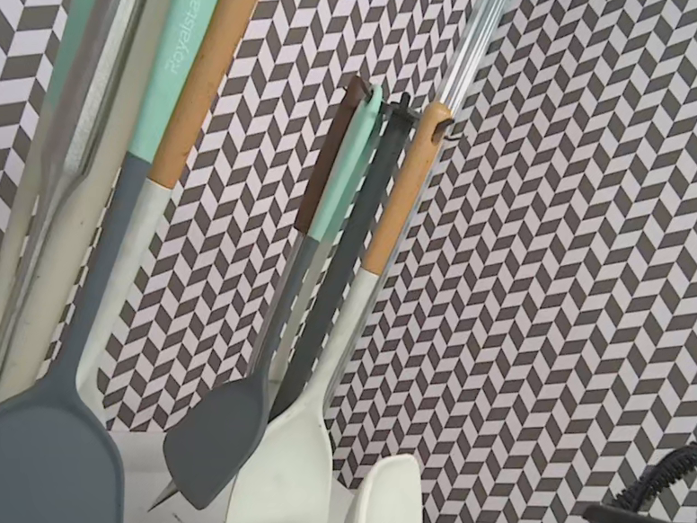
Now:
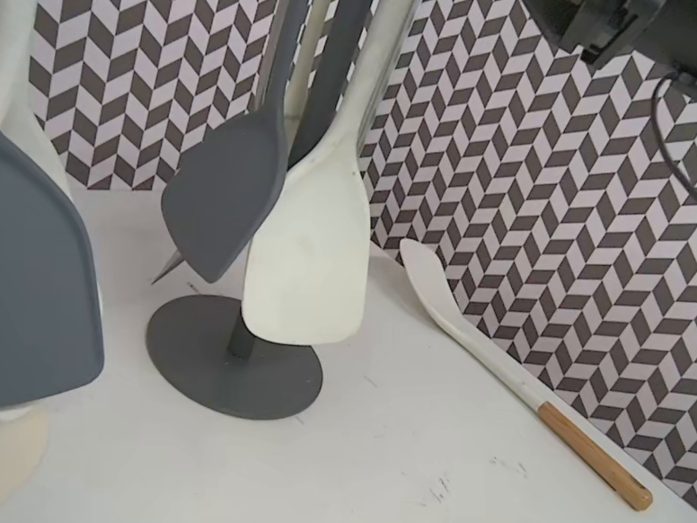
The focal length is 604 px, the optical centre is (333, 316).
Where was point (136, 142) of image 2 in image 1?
[139, 391]
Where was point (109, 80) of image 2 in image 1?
[126, 343]
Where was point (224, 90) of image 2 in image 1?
[218, 351]
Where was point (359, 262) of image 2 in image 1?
[323, 496]
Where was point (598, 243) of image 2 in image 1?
[536, 491]
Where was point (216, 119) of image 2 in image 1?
[208, 373]
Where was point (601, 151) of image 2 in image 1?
[530, 412]
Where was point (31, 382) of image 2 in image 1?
out of view
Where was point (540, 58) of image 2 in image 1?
[475, 336]
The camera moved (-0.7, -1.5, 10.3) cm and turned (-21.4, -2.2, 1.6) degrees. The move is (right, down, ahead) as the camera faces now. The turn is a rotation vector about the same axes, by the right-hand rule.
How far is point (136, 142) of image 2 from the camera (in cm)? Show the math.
Match in image 1: (139, 391)
Lens distortion: small, but non-square pixels can throw off triangulation
Depth ≈ 61.5 cm
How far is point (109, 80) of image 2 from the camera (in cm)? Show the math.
Match in image 1: (126, 343)
Lens distortion: small, but non-square pixels can throw off triangulation
Depth ≈ 55.7 cm
